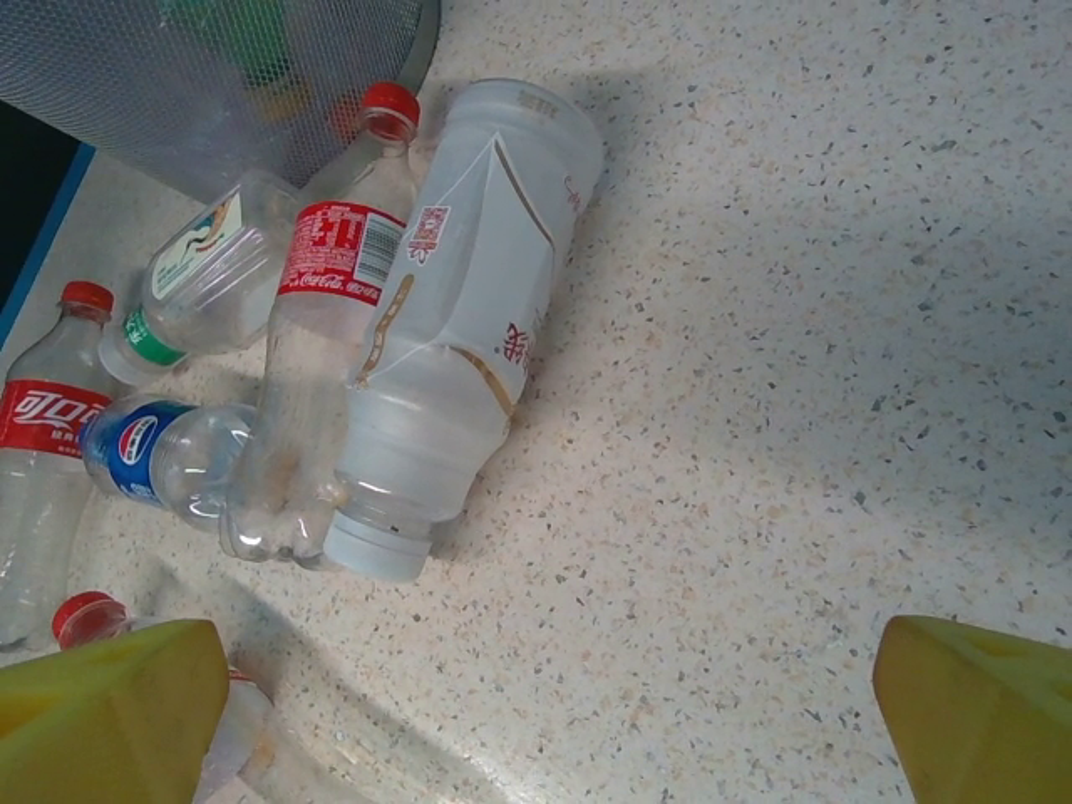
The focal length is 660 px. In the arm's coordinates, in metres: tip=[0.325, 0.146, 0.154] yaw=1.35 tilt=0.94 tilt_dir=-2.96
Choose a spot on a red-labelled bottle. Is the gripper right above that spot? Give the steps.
Red-labelled bottle: at (57, 386)
Where the gripper would land: (760, 658)
Offset right in the image ≈ -0.397 m
Offset up in the image ≈ 0.162 m
Image right, in the arm's axes = (cos(yaw), sin(yaw)) = (cos(1.35), sin(1.35)) = (0.219, 0.976)
Image up, in the arm's axes = (-sin(yaw), cos(yaw)) = (-0.976, 0.219)
Move = offset right × image right + offset up × image up = -0.397 × (0.219, 0.976) + 0.162 × (-0.976, 0.219) = (-0.245, -0.352) m
Goal = tip + move = (0.325, 0.146) + (-0.245, -0.352) = (0.080, -0.206) m
Distance to move = √((-0.245)² + (-0.352)²) = 0.429 m
Lined up (within 0.02 m)? 0.429 ≥ 0.02, so no
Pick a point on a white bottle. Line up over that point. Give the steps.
White bottle: at (210, 283)
Where the gripper would land: (760, 658)
Offset right in the image ≈ -0.250 m
Offset up in the image ≈ 0.188 m
Image right, in the arm's axes = (cos(yaw), sin(yaw)) = (cos(1.35), sin(1.35)) = (0.219, 0.976)
Image up, in the arm's axes = (-sin(yaw), cos(yaw)) = (-0.976, 0.219)
Move = offset right × image right + offset up × image up = -0.250 × (0.219, 0.976) + 0.188 × (-0.976, 0.219) = (-0.238, -0.203) m
Goal = tip + move = (0.325, 0.146) + (-0.238, -0.203) = (0.087, -0.057) m
Distance to move = √((-0.238)² + (-0.203)²) = 0.313 m
Lined up to begin with (within 0.02 m)? 0.313 ≥ 0.02, so no
